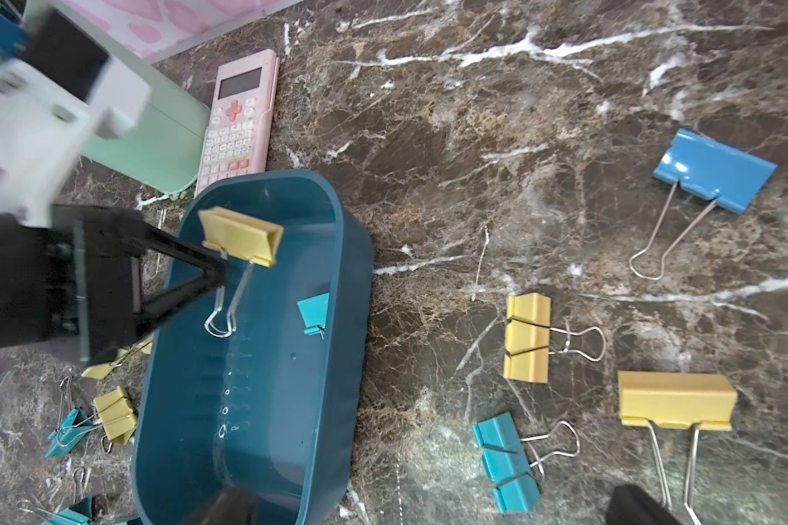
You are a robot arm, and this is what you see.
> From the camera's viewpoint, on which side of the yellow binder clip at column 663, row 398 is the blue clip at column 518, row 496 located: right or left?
left
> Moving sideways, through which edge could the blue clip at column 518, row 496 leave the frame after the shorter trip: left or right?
right
